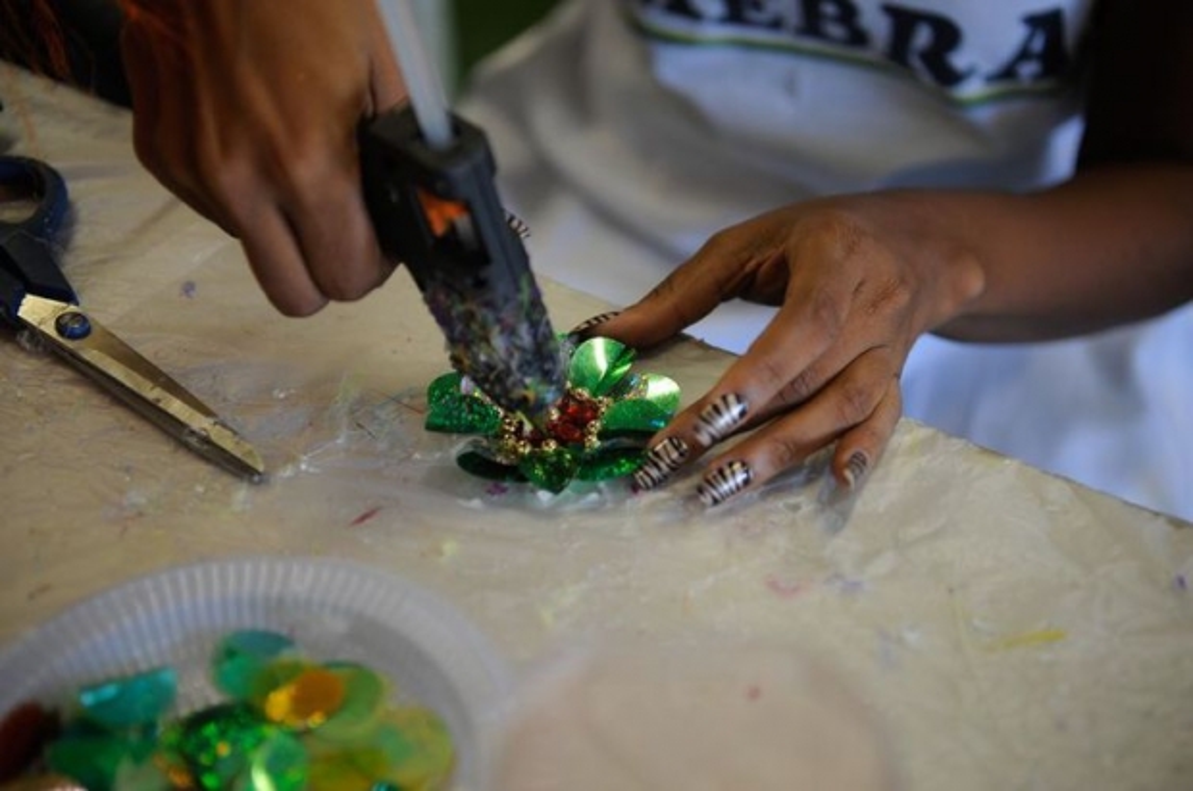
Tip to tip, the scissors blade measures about 10 cm.
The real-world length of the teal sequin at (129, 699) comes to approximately 3 cm.
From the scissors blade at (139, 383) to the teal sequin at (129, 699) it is 13 cm.
